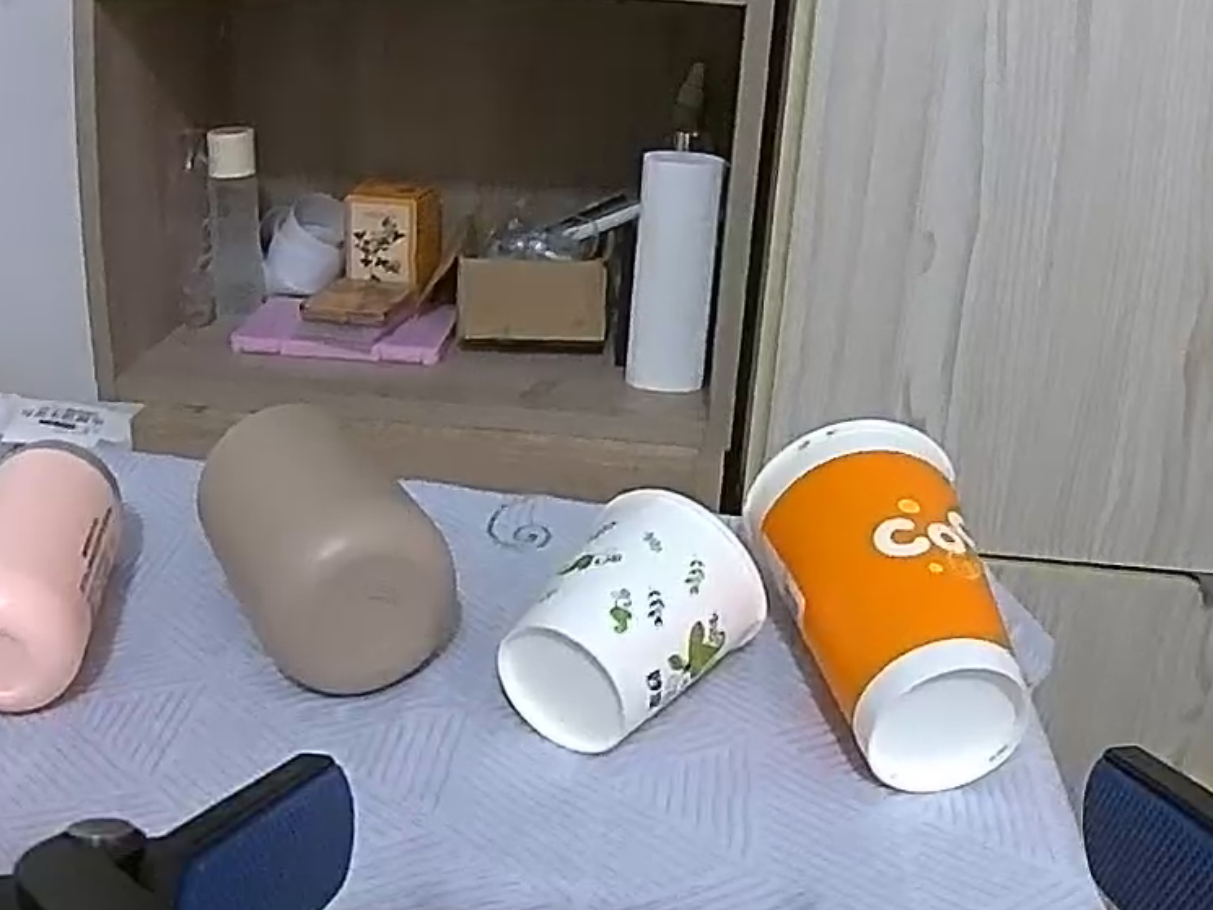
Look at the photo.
Question: After swapping the brown cup located at (x=336, y=565) with the orange paper cup located at (x=852, y=513), is the orange paper cup located at (x=852, y=513) on the right or left side of the brown cup located at (x=336, y=565), as seen by the camera?
Answer: left

Question: For a vector drawn from the orange paper cup located at (x=852, y=513) to the brown cup located at (x=336, y=565) in image coordinates, does its horizontal component point right or left?
Answer: left

